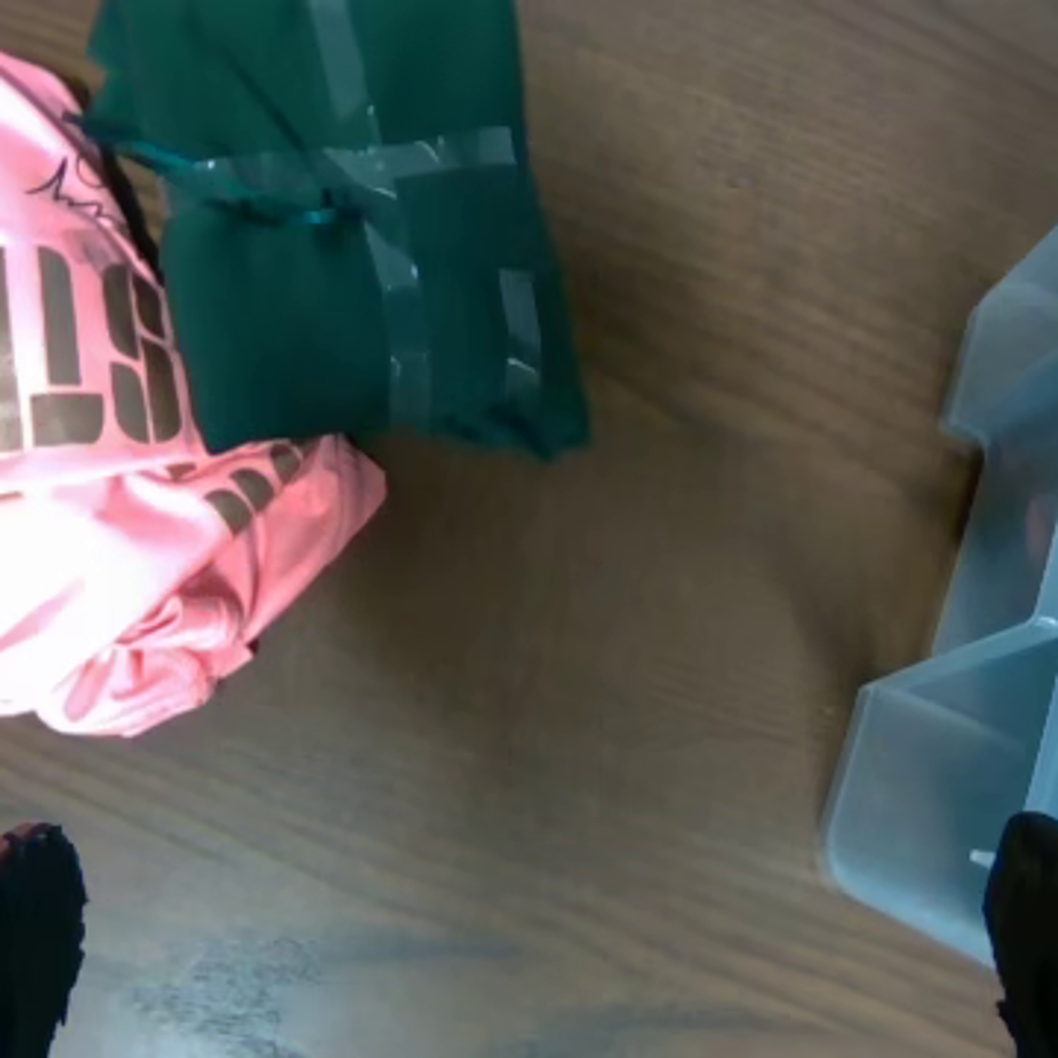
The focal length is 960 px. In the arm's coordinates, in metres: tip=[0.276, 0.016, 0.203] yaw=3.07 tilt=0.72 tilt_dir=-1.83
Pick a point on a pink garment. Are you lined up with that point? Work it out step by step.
Pink garment: at (42, 562)
Spot straight below the gripper: (400, 801)
Gap right in the image ≈ -0.102 m
Gap up in the image ≈ 0.063 m
Image right, in the arm's axes = (cos(yaw), sin(yaw)) = (cos(3.07), sin(3.07)) = (-0.997, 0.072)
Image up, in the arm's axes = (-sin(yaw), cos(yaw)) = (-0.072, -0.997)
Move = gap right × image right + gap up × image up = -0.102 × (-0.997, 0.072) + 0.063 × (-0.072, -0.997) = (0.097, -0.070) m
Goal = tip + move = (0.276, 0.016) + (0.097, -0.070) = (0.373, -0.054) m
Distance to move = √(0.097² + (-0.070)²) = 0.120 m
Lined up (within 0.02 m)? 0.120 ≥ 0.02, so no
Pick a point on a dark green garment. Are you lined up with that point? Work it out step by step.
Dark green garment: at (336, 342)
Spot straight below the gripper: (400, 801)
Gap right in the image ≈ -0.025 m
Gap up in the image ≈ 0.130 m
Image right, in the arm's axes = (cos(yaw), sin(yaw)) = (cos(3.07), sin(3.07)) = (-0.997, 0.072)
Image up, in the arm's axes = (-sin(yaw), cos(yaw)) = (-0.072, -0.997)
Move = gap right × image right + gap up × image up = -0.025 × (-0.997, 0.072) + 0.130 × (-0.072, -0.997) = (0.016, -0.131) m
Goal = tip + move = (0.276, 0.016) + (0.016, -0.131) = (0.292, -0.115) m
Distance to move = √(0.016² + (-0.131)²) = 0.132 m
Lined up (within 0.02 m)? 0.132 ≥ 0.02, so no
